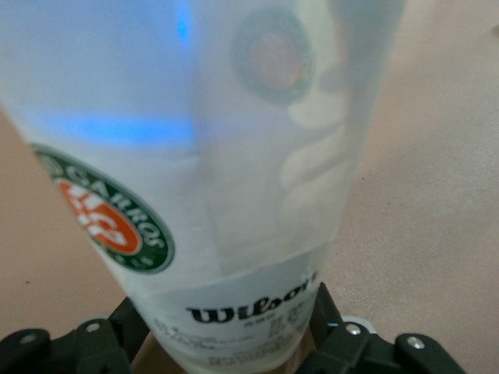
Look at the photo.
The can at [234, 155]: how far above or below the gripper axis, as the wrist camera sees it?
Up: 7.8cm
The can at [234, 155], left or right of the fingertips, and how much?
Right: 0.6cm
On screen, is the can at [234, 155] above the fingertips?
Yes
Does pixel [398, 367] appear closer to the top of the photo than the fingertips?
No
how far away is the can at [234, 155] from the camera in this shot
7.0cm
